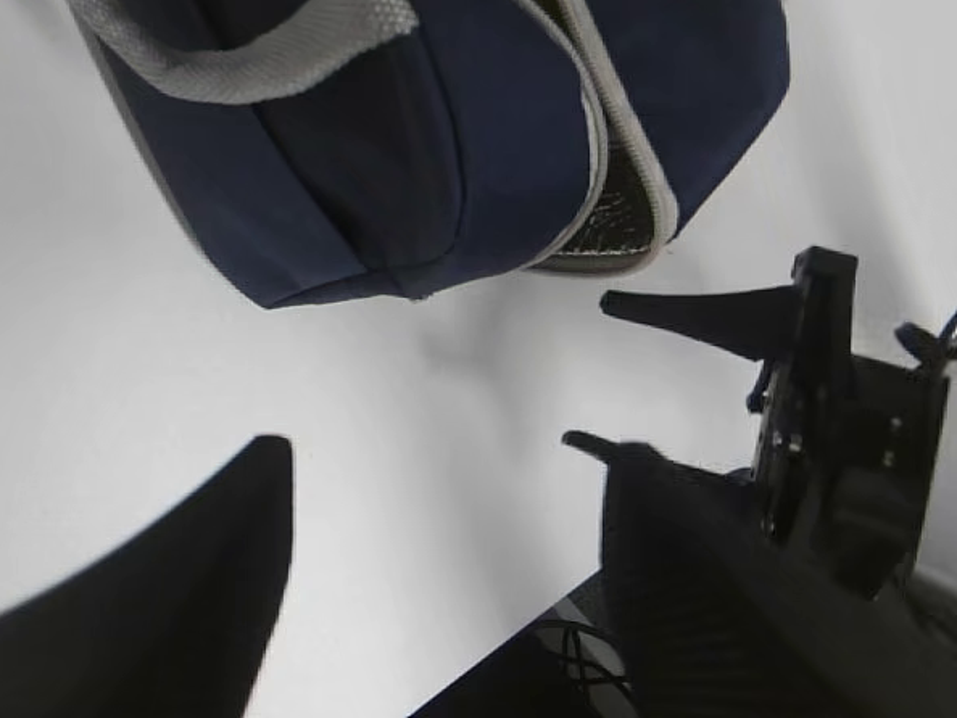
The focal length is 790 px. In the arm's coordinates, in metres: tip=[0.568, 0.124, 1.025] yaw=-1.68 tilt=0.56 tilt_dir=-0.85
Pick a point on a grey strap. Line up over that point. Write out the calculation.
Grey strap: at (356, 10)
Going straight down, the gripper lands at: (227, 393)
Gap right in the image ~ -0.003 m
Gap up in the image ~ 0.096 m
Image right, in the arm's axes = (cos(yaw), sin(yaw)) = (cos(-1.68), sin(-1.68)) = (-0.109, -0.994)
Image up, in the arm's axes = (-sin(yaw), cos(yaw)) = (0.994, -0.109)
Move = gap right * image right + gap up * image up = -0.003 * (-0.109, -0.994) + 0.096 * (0.994, -0.109) = (0.096, -0.007) m
Goal = tip + move = (0.568, 0.124) + (0.096, -0.007) = (0.664, 0.117) m
Length of the move = sqrt(0.096**2 + (-0.007)**2) = 0.096 m
Lined up already (within 0.02 m)? 0.096 >= 0.02, so no
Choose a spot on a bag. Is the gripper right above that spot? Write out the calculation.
Bag: at (406, 121)
Going straight down, the gripper lands at: (227, 393)
Gap right in the image ~ 0.012 m
Gap up in the image ~ 0.076 m
Image right, in the arm's axes = (cos(yaw), sin(yaw)) = (cos(-1.68), sin(-1.68)) = (-0.109, -0.994)
Image up, in the arm's axes = (-sin(yaw), cos(yaw)) = (0.994, -0.109)
Move = gap right * image right + gap up * image up = 0.012 * (-0.109, -0.994) + 0.076 * (0.994, -0.109) = (0.074, -0.020) m
Goal = tip + move = (0.568, 0.124) + (0.074, -0.020) = (0.642, 0.104) m
Length of the move = sqrt(0.074**2 + (-0.020)**2) = 0.077 m
Lined up (within 0.02 m)? 0.077 >= 0.02, so no
